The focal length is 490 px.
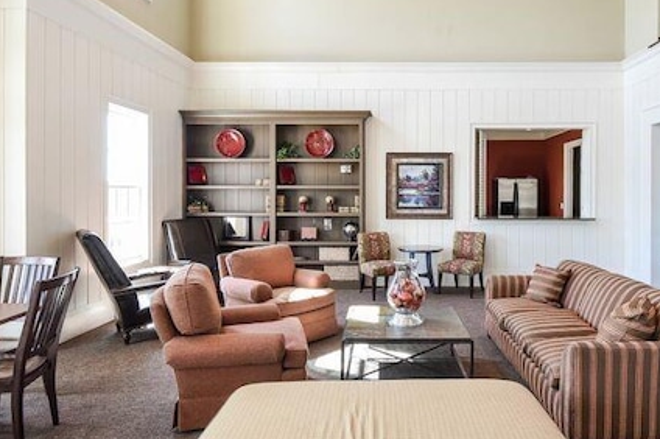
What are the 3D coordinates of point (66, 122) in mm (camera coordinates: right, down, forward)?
(-2396, -909, 4889)

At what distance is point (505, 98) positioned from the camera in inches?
263

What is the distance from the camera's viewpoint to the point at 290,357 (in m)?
3.09

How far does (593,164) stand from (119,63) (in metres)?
6.14

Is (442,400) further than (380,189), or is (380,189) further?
(380,189)

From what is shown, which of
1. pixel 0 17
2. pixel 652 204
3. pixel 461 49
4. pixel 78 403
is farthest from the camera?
pixel 461 49

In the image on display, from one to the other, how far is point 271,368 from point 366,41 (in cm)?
531

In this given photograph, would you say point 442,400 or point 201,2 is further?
point 201,2

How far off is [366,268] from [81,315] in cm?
304

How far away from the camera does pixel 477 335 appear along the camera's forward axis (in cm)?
452

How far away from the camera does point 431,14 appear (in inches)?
270

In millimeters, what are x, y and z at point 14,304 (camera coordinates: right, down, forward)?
(-1926, 517, 3382)

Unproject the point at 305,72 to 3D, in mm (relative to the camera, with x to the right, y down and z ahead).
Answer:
(-317, -2086, 7007)

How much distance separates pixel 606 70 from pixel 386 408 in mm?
6339

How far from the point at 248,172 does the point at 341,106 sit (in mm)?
1601

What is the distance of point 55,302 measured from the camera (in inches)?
118

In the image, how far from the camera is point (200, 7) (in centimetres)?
726

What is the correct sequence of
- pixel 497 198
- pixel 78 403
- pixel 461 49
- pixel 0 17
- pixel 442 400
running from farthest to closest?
pixel 497 198 → pixel 461 49 → pixel 0 17 → pixel 78 403 → pixel 442 400

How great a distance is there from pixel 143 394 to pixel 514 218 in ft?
16.7

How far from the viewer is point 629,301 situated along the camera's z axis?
9.54 feet

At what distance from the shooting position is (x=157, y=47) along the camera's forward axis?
20.7 ft

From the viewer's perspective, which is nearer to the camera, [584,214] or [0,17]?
[0,17]

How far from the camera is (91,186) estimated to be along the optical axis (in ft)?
17.3
